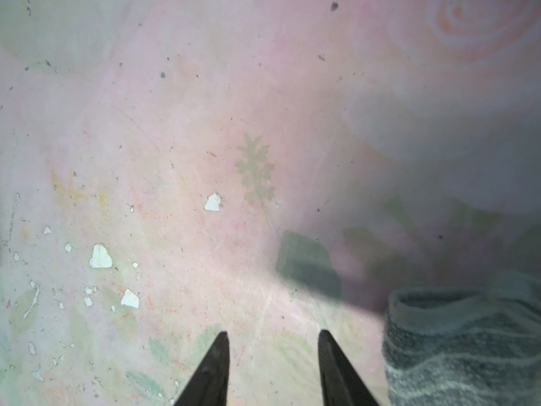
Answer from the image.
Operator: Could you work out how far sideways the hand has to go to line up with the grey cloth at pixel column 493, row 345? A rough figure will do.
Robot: 9 centimetres to the right
